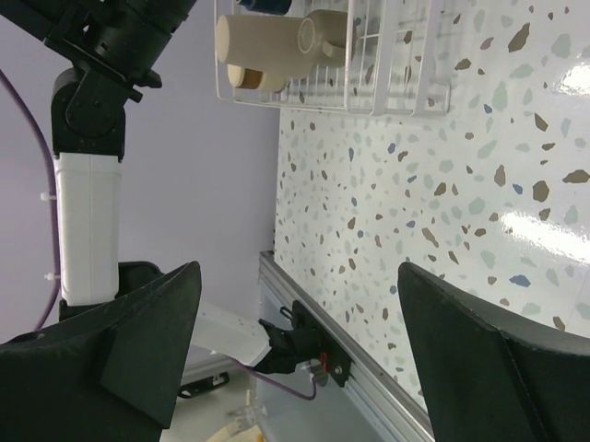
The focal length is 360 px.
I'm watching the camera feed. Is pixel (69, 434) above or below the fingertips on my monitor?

below

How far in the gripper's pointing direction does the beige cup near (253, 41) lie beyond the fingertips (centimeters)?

41.8 centimetres

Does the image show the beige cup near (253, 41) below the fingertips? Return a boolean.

false

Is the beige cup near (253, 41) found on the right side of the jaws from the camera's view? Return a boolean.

false

